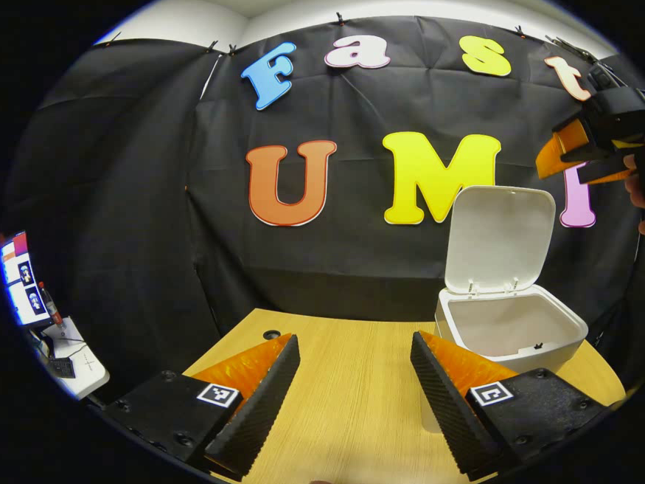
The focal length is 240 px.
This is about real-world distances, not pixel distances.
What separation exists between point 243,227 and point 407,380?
2.248 feet

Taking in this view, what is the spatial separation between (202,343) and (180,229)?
50.6cm

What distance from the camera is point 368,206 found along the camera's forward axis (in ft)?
2.061

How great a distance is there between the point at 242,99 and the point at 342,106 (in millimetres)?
387

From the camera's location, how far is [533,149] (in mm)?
435

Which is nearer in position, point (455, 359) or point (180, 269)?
point (455, 359)

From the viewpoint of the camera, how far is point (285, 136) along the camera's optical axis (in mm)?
662

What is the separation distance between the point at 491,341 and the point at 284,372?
393mm

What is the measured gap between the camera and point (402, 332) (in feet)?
1.999

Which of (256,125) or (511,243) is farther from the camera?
(256,125)

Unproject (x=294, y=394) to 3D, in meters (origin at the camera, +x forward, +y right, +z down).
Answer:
(0.397, -0.074, 0.359)

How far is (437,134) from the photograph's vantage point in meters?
0.533

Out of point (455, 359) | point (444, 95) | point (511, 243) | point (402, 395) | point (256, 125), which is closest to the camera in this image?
point (455, 359)

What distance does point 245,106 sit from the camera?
0.679 m

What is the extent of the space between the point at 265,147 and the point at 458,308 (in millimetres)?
718

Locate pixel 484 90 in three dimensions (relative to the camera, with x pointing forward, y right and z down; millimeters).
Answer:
(444, 466, -535)

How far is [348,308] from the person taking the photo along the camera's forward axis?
0.713 m

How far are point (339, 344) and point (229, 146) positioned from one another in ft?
2.568

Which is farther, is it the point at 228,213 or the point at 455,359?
the point at 228,213

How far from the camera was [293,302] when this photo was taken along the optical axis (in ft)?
2.517

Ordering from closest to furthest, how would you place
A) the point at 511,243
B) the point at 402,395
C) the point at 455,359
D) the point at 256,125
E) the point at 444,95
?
the point at 455,359 → the point at 511,243 → the point at 402,395 → the point at 444,95 → the point at 256,125

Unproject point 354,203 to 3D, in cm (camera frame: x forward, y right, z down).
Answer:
(63.8, 8.8, -12.2)

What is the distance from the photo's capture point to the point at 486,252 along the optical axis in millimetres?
294
